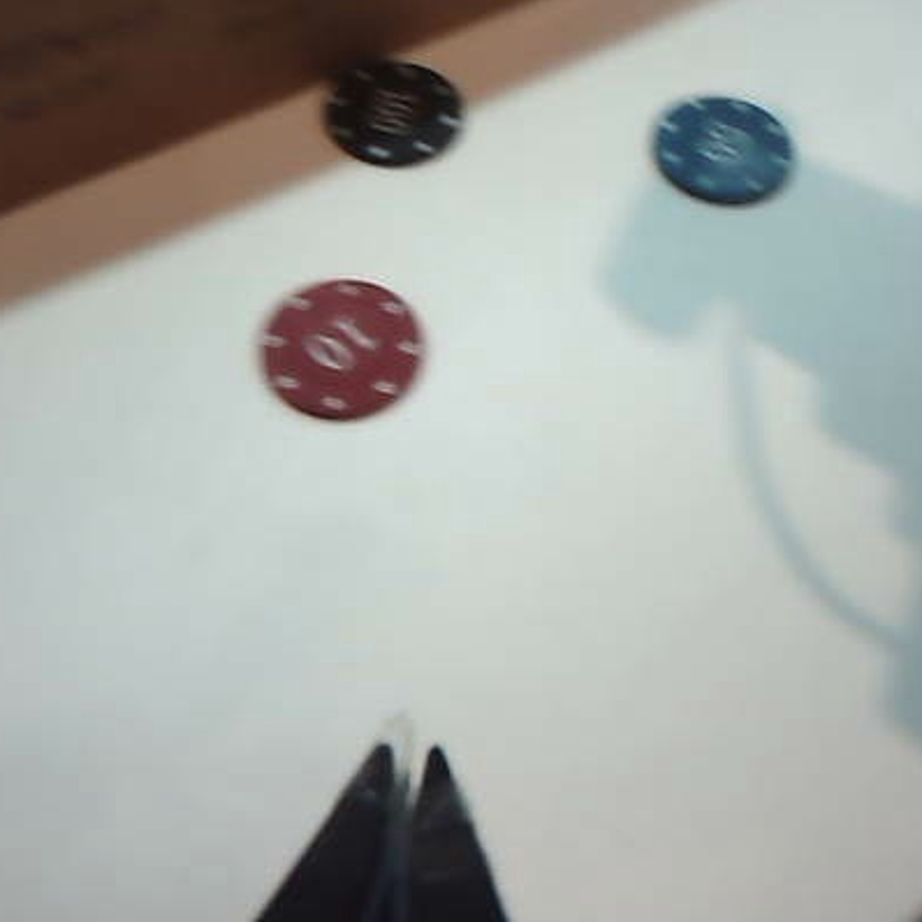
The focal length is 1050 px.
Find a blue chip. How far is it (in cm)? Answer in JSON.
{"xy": [726, 151], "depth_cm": 28.6}
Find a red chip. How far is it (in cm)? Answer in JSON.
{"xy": [339, 344], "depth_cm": 24.6}
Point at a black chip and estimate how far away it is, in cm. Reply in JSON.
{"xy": [390, 110], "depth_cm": 29.0}
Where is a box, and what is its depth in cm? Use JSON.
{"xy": [5, 1], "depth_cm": 22.9}
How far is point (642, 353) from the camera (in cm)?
25.0
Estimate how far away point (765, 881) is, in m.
0.187
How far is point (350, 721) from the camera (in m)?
0.200
